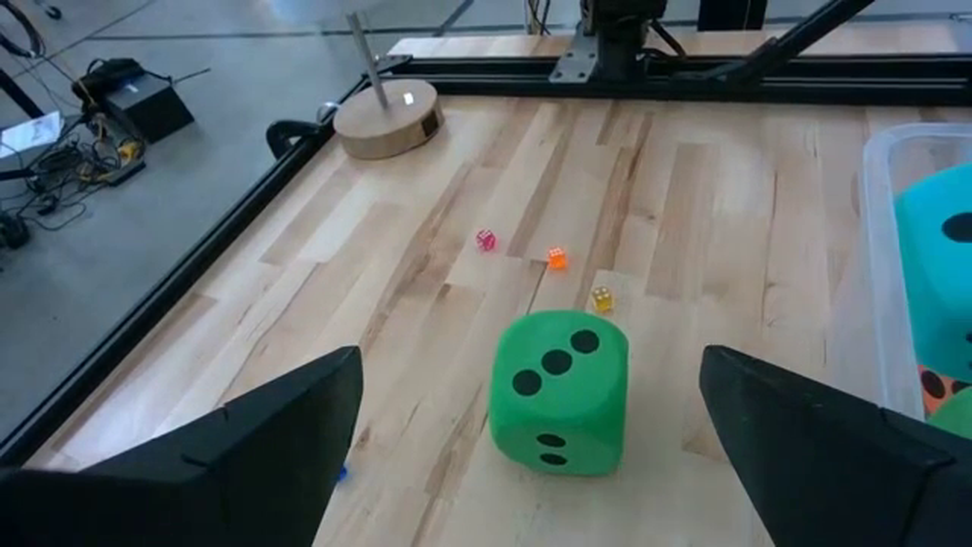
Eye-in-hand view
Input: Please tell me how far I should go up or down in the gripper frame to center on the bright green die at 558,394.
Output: 9.9 cm down
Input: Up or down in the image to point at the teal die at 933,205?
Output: up
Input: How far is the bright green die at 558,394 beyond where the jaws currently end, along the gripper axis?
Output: 13.8 cm
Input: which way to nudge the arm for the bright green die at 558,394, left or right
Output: right
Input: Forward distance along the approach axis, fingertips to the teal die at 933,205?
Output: 12.4 cm
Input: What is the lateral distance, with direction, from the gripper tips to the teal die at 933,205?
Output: 19.1 cm to the right
